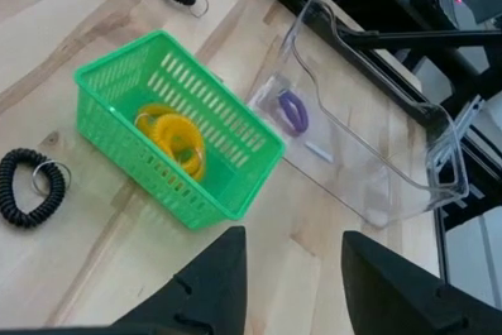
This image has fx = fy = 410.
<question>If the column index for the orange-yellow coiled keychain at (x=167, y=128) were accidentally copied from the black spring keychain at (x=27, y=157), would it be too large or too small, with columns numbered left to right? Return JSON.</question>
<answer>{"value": "too small"}</answer>
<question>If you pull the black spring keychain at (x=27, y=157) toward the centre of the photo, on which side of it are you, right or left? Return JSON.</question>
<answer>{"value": "right"}</answer>
